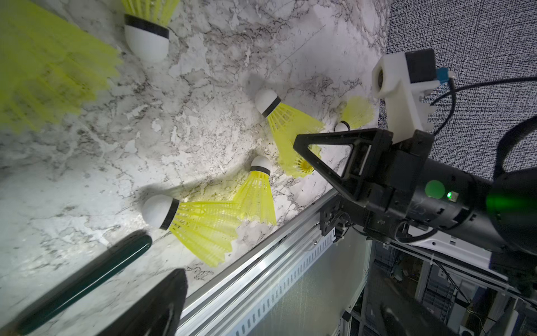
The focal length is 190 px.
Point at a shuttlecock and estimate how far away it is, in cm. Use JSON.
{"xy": [204, 224], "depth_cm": 16.7}
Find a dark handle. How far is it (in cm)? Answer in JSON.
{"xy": [135, 249], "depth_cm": 15.8}
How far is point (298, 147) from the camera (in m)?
0.18
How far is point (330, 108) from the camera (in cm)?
36.3
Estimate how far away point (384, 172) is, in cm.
14.3
